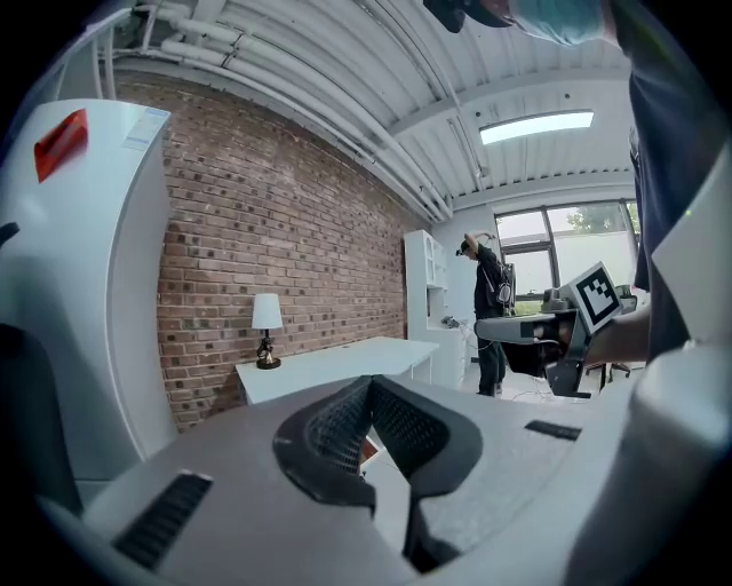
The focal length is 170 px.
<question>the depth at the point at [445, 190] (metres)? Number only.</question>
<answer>2.71</answer>
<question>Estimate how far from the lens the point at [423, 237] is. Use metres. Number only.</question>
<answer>2.00</answer>
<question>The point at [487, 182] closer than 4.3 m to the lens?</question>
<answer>Yep</answer>
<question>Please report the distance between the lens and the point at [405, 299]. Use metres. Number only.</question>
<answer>2.20</answer>
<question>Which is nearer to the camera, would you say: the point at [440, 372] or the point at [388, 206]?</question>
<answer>point at [440, 372]</answer>
